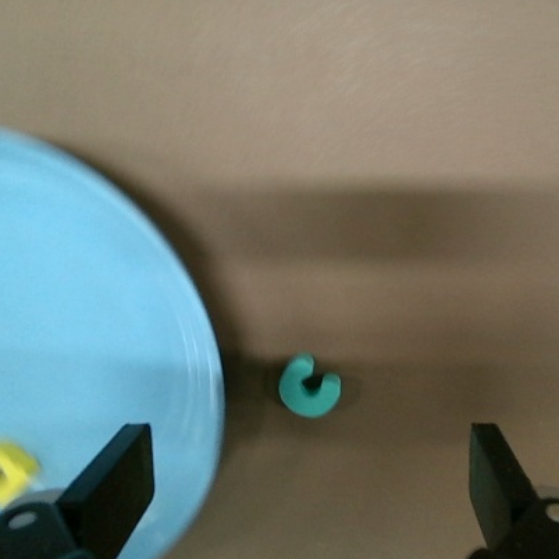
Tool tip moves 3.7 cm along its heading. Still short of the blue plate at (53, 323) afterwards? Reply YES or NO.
YES
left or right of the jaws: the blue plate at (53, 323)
Left
